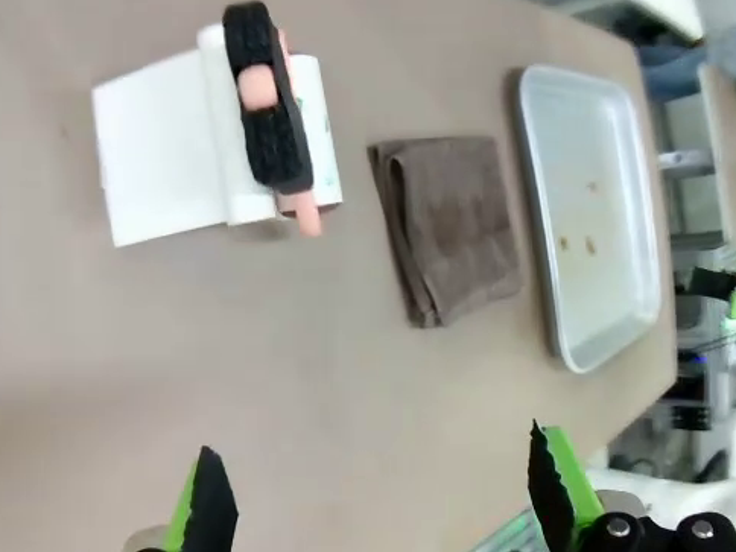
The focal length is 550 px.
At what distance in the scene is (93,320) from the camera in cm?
31.0

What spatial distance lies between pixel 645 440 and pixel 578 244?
2087mm

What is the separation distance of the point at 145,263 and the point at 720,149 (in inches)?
73.60

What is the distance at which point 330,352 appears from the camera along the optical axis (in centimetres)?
42.1

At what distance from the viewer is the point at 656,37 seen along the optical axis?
10.821 ft

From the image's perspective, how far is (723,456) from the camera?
197.2 cm

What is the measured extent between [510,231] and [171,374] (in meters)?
0.365

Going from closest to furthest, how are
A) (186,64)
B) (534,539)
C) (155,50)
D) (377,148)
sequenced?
(186,64) → (155,50) → (377,148) → (534,539)

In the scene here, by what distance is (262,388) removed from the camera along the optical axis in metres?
0.382

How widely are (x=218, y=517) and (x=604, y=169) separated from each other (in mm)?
746

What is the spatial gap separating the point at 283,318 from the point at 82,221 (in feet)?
0.522

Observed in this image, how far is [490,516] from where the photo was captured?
1.775ft

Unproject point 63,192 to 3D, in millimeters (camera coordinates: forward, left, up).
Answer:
(301, 187, 54)

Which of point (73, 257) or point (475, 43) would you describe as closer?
point (73, 257)

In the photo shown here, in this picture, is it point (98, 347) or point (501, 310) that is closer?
point (98, 347)

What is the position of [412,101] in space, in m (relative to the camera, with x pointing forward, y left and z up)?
(0.492, -0.041, 0.163)

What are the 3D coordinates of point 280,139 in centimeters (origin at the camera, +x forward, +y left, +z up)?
(22.1, 3.6, 5.7)

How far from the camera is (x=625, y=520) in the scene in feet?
0.300

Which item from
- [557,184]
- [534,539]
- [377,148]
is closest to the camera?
[377,148]

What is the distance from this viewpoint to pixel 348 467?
0.427m

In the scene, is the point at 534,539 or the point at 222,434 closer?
the point at 222,434

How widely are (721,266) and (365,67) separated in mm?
1733

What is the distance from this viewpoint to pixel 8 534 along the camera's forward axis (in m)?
0.261
